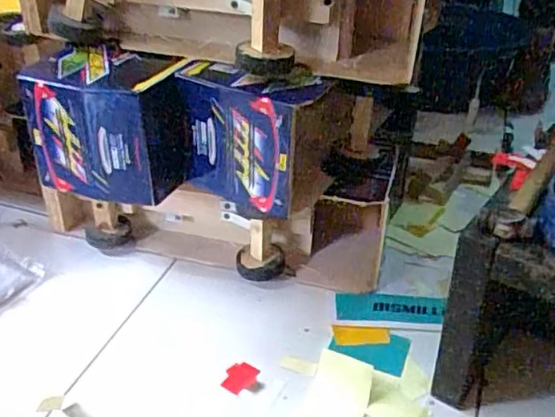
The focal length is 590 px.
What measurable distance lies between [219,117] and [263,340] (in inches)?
10.06

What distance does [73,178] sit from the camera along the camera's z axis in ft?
2.164

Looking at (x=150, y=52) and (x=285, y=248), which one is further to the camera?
(x=285, y=248)

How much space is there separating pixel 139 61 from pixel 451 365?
472mm

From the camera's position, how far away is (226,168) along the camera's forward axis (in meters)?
0.646

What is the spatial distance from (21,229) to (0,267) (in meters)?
0.104

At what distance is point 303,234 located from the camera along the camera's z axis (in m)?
0.760

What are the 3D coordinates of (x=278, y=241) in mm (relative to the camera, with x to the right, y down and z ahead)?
(1, 44, 779)

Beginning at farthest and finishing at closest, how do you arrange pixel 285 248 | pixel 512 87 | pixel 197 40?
1. pixel 512 87
2. pixel 285 248
3. pixel 197 40

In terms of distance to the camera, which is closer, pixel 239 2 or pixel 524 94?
pixel 239 2

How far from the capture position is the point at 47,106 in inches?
24.08

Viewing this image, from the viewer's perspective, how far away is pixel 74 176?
65.7 cm

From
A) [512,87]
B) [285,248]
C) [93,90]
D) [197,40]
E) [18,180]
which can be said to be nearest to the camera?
[93,90]

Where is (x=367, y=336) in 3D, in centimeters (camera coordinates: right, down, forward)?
(10.3, 14.6, 67.4)

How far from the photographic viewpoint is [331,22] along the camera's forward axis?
2.047 ft

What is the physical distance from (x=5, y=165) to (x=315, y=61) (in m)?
0.566

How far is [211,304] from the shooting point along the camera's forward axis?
0.714m

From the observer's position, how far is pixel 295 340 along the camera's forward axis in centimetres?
67.3

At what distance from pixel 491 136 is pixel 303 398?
67.6 cm

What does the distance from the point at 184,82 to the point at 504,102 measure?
875 mm

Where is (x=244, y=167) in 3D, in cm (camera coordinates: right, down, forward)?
(-3.5, -4.4, 63.3)

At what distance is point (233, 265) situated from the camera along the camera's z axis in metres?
0.770

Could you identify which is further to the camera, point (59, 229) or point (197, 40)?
point (59, 229)
